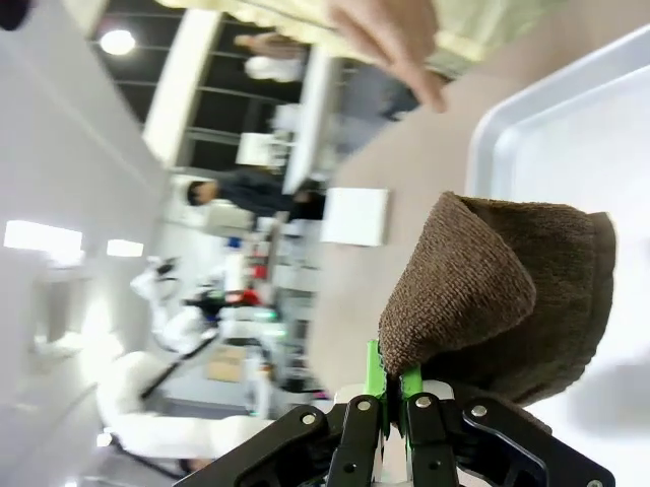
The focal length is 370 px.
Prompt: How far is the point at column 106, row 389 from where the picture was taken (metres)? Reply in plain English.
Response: The depth is 0.81m.

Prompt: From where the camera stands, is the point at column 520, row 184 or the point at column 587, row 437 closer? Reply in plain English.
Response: The point at column 587, row 437 is in front.

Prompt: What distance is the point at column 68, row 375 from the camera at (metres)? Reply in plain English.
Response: 2.79m.

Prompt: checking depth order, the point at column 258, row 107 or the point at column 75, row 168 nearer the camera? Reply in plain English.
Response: That would be the point at column 75, row 168.

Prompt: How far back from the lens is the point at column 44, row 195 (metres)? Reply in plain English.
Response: Looks like 2.19m.

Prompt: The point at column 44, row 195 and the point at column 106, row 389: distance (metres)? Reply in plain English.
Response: They're about 2.17m apart.

